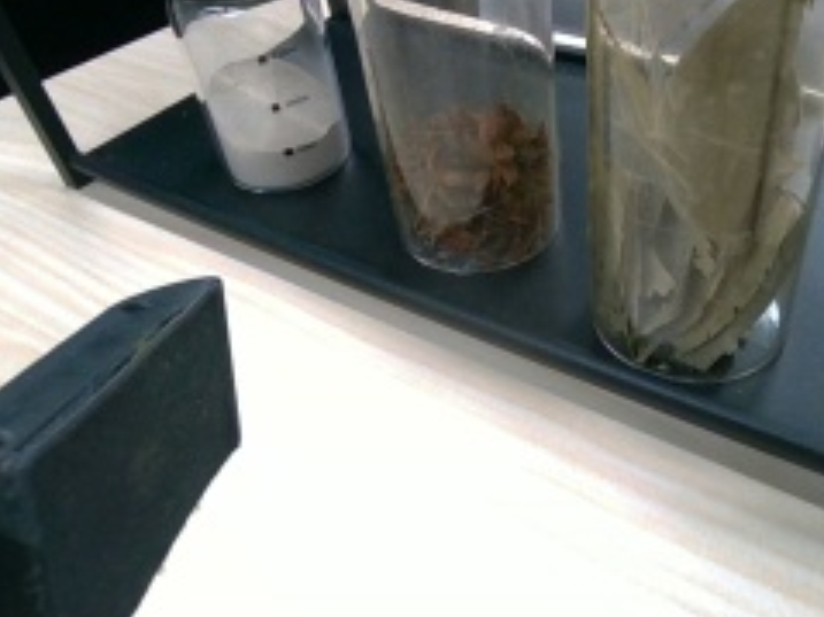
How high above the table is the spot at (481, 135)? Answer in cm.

6.7 cm

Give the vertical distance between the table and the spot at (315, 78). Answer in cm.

5.6 cm

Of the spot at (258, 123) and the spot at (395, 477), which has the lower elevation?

The spot at (395, 477)

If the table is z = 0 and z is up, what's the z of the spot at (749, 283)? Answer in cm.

4.9 cm

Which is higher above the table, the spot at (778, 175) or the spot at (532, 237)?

The spot at (778, 175)

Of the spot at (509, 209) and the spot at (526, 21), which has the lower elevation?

The spot at (509, 209)

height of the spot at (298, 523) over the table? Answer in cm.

0.0 cm

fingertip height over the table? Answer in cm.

11.4 cm

